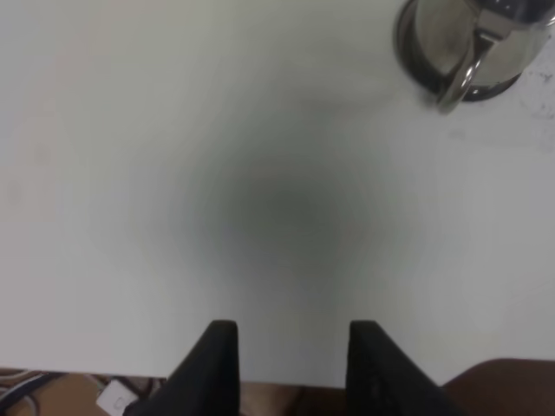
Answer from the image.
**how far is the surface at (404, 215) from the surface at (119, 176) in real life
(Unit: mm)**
189 mm.

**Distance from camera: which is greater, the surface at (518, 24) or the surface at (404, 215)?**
The surface at (404, 215).

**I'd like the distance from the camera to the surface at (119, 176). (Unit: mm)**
346 mm.

